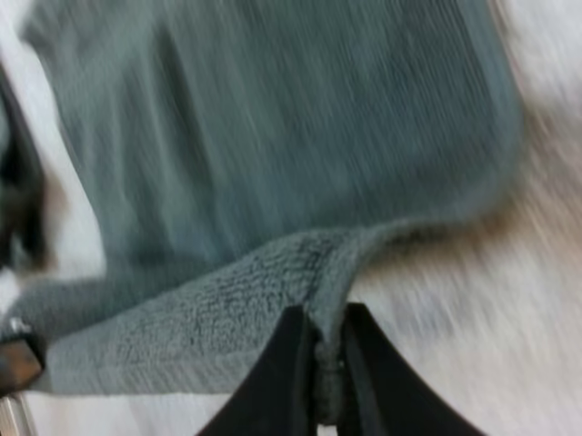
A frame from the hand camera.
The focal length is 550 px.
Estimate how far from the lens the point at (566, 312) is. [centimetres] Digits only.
16.4
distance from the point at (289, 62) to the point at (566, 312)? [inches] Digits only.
5.4
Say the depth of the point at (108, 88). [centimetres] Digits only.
32.0
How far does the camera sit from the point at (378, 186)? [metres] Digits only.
0.207
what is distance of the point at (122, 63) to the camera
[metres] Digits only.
0.304
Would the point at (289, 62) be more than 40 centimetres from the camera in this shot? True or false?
False
